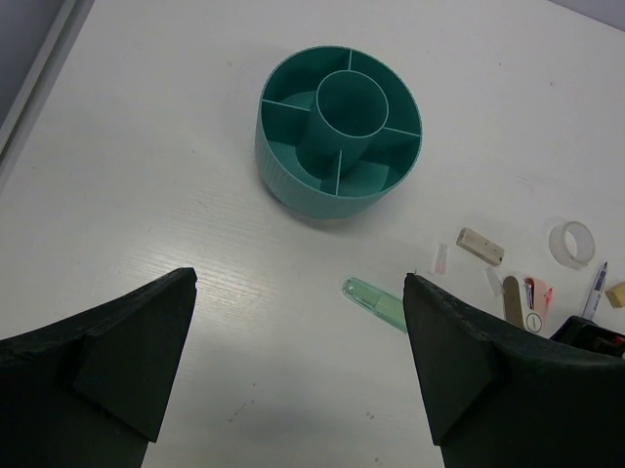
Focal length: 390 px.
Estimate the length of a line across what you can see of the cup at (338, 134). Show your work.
Actual size ≈ 16.0 cm
Opposite edges: (338, 47), (338, 219)
Apparent size = 219 − 47 = 172 px
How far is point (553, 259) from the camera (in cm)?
46.2
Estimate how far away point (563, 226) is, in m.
0.460
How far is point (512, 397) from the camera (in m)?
0.067
